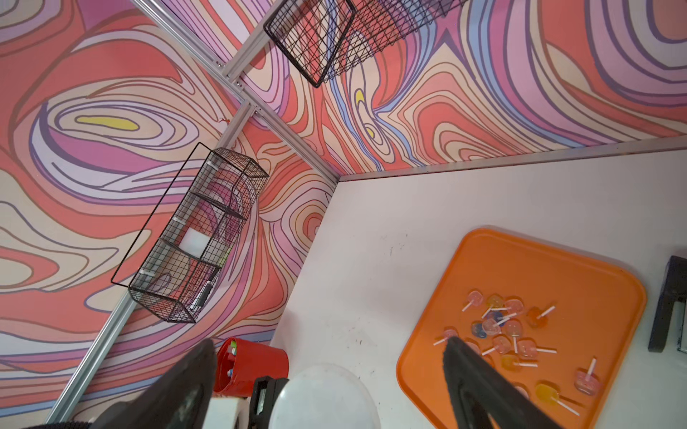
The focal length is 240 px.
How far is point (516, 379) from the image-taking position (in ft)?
1.09

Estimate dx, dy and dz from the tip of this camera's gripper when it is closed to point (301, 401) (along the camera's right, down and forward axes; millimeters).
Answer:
(-15, 33, 19)

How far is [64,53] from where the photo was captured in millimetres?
483

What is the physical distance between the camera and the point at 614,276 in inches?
12.44

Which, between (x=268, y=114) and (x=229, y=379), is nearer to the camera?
(x=229, y=379)

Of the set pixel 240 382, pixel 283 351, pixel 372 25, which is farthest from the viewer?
pixel 283 351

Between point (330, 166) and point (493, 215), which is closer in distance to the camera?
point (493, 215)

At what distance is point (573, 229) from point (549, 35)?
0.27m

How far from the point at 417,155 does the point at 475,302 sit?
36.7cm

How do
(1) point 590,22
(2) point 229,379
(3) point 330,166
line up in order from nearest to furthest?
(1) point 590,22 < (2) point 229,379 < (3) point 330,166

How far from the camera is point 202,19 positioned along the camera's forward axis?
0.56m

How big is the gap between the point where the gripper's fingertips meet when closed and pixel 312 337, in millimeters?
582

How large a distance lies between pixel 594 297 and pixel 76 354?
93.4 cm

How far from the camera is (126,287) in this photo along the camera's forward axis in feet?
1.75

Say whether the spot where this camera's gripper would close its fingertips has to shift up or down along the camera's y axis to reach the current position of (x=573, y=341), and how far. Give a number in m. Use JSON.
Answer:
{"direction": "down", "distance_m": 0.104}

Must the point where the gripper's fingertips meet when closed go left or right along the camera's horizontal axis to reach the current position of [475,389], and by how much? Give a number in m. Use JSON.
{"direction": "right", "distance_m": 0.045}

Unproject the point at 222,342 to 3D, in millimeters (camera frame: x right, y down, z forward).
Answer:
(-320, 349, 700)

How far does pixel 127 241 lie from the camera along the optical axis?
0.56 m

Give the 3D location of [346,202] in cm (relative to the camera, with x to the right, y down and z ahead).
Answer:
(4.8, -3.6, 79.2)

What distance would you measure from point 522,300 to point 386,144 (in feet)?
1.44

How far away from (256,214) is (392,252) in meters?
0.43

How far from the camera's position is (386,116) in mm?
574

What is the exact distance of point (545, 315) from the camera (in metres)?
0.34

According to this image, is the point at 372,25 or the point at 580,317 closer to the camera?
the point at 580,317

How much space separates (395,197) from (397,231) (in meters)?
0.10

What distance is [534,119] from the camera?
428 millimetres

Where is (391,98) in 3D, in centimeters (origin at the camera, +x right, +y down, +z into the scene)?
(13.0, -23.8, 52.8)
